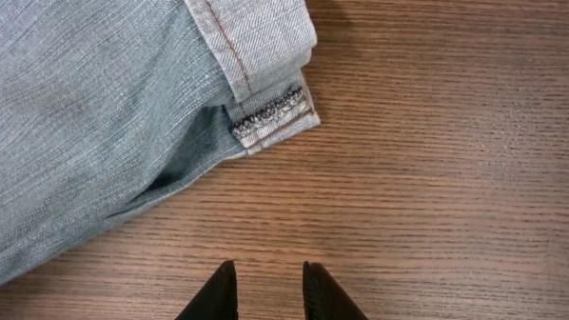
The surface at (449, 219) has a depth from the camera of 14.2 centimetres.
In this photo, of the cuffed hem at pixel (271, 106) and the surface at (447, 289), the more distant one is the surface at (447, 289).
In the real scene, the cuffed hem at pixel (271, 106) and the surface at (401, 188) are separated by 6.9 centimetres, point to point.
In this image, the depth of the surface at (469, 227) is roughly 14.3 centimetres.
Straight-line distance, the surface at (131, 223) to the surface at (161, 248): 1.8 centimetres.
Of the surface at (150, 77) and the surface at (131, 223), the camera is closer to the surface at (150, 77).
